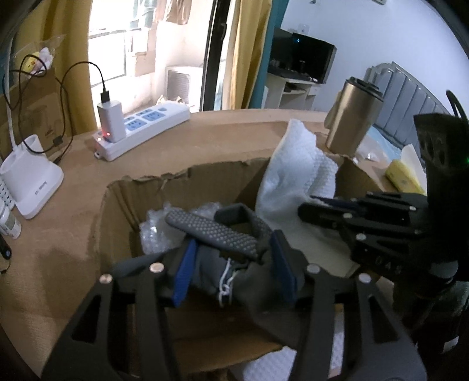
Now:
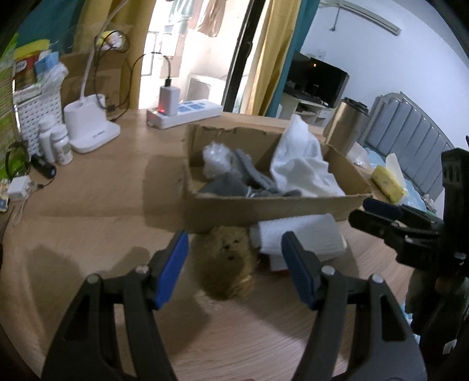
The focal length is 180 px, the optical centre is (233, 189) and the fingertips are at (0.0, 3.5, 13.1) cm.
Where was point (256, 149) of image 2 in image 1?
[230, 189]
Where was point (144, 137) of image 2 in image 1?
[90, 180]
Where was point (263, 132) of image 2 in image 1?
[241, 163]
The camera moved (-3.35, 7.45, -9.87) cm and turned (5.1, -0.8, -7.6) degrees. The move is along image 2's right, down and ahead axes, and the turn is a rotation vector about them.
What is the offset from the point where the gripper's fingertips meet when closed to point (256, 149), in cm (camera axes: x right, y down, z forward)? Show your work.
Match in image 1: (230, 189)
Lens distortion: small
Corrected for the turn = (230, 189) rotated by (-5.1, 0.8, 7.6) degrees = (231, 205)
Parallax in y = 205 − 149 = 56 px
Pixels from centre = 205 − 189 = 16 px
Depth = (focal length × move down − pixels from centre × move ahead) / parallax = (180 × 7.45 − 16 × (-9.87)) / 56 = (1341 − (-157.92)) / 56 = 1498.92 / 56 = 26.8 cm
Right of the camera ≈ 3.6 cm
Down from the camera ≈ -6.0 cm
From the fingertips = (right, down, depth) − fingertips = (3.6, -6.0, 26.8) − (0.0, 3.5, 13.1) = (3.6, -9.5, 13.7) cm
Between the fingers? no
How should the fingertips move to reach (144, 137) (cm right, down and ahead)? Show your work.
Match in image 1: (90, 180)
Lens distortion: too large to triangulate
Depth ≈ 29.4 cm
Right of the camera ≈ -16.4 cm
Down from the camera ≈ -9.5 cm
From the fingertips = (right, down, depth) − fingertips = (-16.4, -9.5, 29.4) − (0.0, 3.5, 13.1) = (-16.4, -13.0, 16.3) cm
Between the fingers? no
